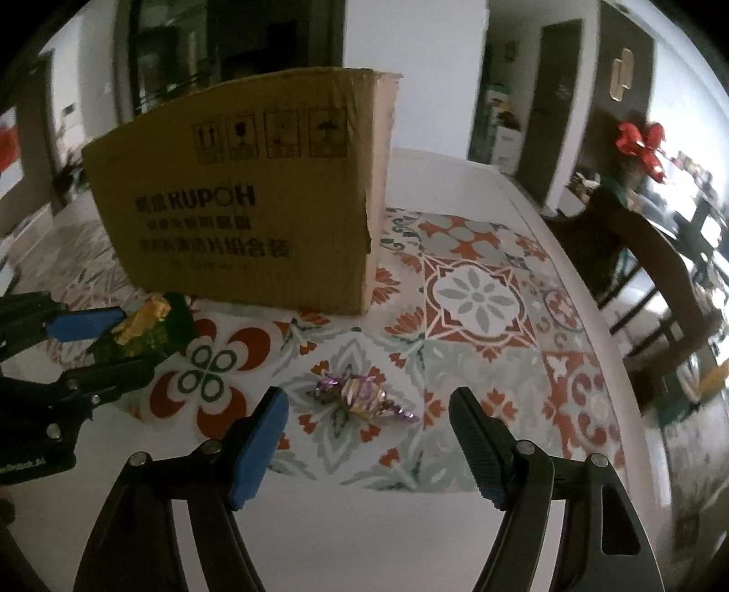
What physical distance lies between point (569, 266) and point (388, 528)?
11.96 inches

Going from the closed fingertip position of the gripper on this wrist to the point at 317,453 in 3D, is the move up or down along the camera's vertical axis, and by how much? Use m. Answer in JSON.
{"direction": "down", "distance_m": 0.035}

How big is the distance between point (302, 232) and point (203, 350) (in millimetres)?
106

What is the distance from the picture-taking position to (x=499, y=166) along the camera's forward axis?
277.3cm

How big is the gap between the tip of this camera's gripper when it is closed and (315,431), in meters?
0.040

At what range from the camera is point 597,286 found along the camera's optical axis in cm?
39.9

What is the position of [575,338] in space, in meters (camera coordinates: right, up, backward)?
(0.171, -0.021, -0.186)

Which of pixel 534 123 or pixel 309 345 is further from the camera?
pixel 534 123

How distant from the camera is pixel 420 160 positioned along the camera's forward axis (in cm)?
45.8

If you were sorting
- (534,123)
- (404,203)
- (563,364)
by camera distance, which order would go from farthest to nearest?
(534,123) > (404,203) > (563,364)

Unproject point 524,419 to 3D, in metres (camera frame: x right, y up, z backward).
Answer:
(0.094, -0.064, -0.143)

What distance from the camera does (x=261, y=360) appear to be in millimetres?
166

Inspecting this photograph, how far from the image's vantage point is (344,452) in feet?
0.429

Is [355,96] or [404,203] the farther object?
[404,203]

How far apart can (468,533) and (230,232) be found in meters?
0.207

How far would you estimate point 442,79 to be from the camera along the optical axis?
87.2cm

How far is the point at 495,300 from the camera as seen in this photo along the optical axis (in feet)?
0.695

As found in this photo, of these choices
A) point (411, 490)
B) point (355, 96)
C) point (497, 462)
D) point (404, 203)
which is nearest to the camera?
point (497, 462)

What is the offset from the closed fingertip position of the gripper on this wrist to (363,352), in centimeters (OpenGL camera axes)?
(-0.5, 1.2, -4.5)

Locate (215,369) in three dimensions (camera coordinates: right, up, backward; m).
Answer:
(-0.098, -0.036, -0.159)

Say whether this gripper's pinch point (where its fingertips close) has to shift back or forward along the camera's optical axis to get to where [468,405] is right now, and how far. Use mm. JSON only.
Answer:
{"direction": "back", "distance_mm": 34}

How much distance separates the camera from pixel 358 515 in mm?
108

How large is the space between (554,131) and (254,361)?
9.897 ft

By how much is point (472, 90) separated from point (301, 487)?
1.411 m

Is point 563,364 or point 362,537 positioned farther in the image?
point 563,364

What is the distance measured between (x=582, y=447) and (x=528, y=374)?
66mm

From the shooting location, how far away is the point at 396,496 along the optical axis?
4.55 inches
